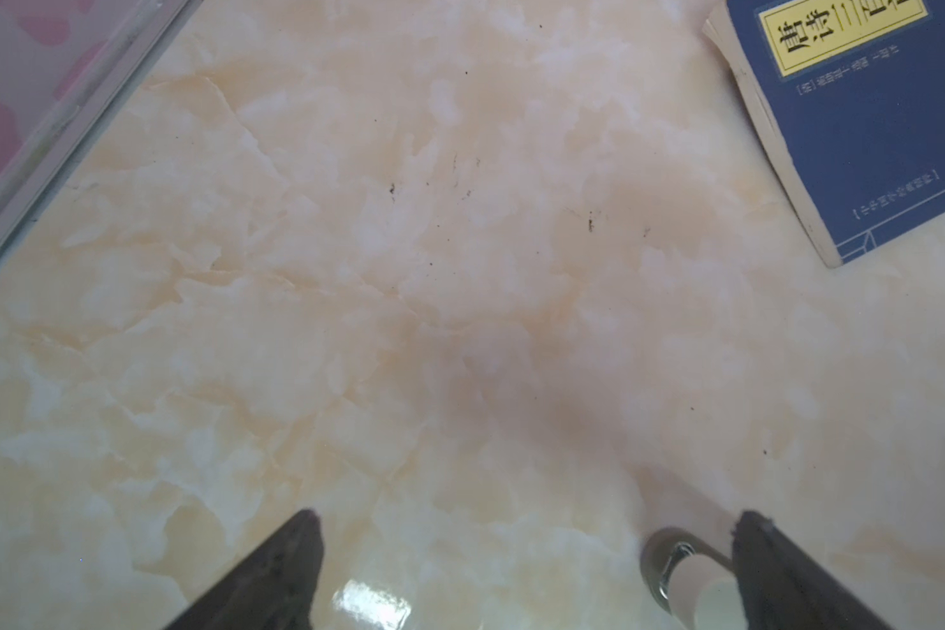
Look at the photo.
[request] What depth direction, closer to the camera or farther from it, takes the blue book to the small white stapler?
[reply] Closer.
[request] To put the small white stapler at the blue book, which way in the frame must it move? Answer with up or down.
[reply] Up.
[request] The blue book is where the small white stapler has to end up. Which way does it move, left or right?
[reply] Right.
